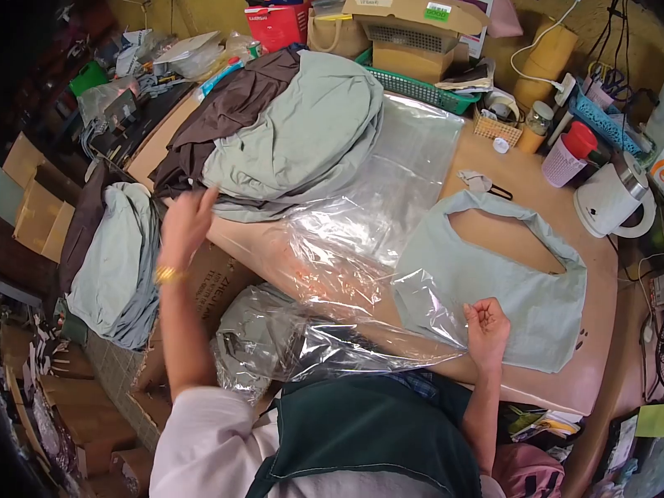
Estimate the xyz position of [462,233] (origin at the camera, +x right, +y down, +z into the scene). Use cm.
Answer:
(25.2, -3.1, 45.1)

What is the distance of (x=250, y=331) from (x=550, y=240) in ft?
3.084

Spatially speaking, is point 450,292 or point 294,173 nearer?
point 450,292

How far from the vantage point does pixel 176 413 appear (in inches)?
7.98

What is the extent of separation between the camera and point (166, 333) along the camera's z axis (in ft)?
0.926

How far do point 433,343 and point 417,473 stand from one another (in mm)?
250

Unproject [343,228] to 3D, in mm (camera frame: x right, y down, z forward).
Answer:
(21, -37, 453)

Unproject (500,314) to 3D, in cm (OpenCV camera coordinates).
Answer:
(24.5, 9.7, 30.7)

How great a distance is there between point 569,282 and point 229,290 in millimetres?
1044

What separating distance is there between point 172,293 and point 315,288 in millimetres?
229

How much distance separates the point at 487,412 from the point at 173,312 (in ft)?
1.568

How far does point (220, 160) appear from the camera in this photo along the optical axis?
43.9cm

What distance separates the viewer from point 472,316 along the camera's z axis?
334 mm

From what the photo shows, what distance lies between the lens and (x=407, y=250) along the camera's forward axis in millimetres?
398

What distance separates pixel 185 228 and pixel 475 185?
511mm

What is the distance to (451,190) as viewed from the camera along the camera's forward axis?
46.1 cm

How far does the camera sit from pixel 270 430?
0.682ft

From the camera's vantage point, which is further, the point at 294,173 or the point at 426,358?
the point at 294,173

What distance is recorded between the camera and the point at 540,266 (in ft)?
1.493

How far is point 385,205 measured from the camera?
46.3 centimetres
